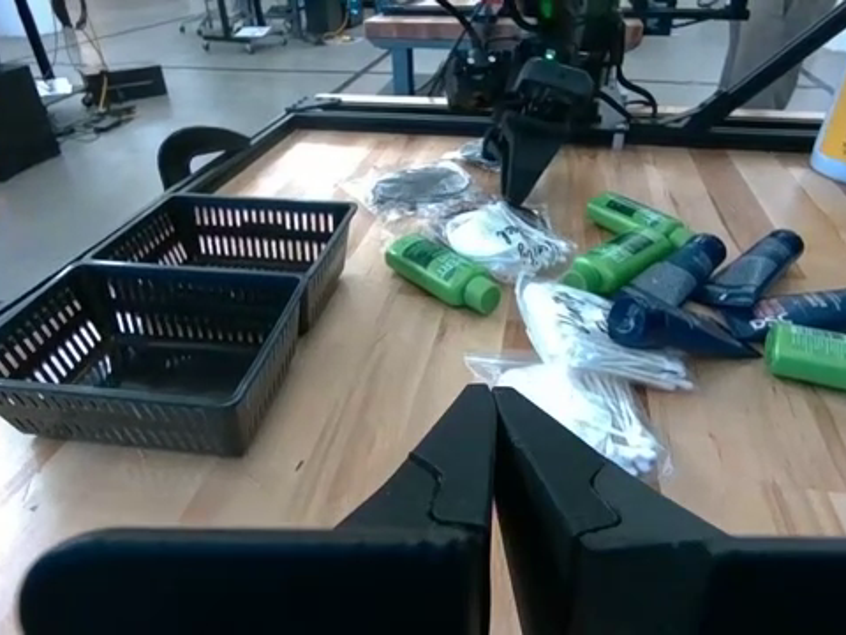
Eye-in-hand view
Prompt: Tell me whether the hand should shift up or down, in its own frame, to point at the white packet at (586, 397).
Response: down

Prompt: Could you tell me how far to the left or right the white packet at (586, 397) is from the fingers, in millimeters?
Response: right by 70

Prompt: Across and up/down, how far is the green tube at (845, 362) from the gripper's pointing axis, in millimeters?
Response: right by 226; down by 79

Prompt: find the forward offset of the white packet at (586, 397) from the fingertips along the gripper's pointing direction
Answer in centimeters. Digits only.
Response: 17.8

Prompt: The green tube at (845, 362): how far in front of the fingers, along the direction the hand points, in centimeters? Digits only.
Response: 20.4

